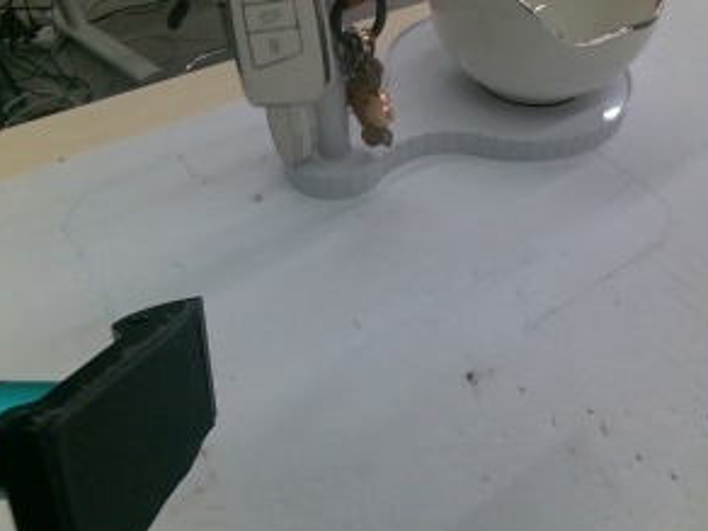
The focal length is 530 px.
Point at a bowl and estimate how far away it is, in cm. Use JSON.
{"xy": [551, 40], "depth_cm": 27.0}
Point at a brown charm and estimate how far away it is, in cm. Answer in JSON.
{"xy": [367, 90], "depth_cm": 26.3}
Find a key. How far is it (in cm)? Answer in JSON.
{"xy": [282, 49], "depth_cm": 21.8}
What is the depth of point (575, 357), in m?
0.238
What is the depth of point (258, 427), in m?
0.214
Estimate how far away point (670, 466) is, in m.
0.210
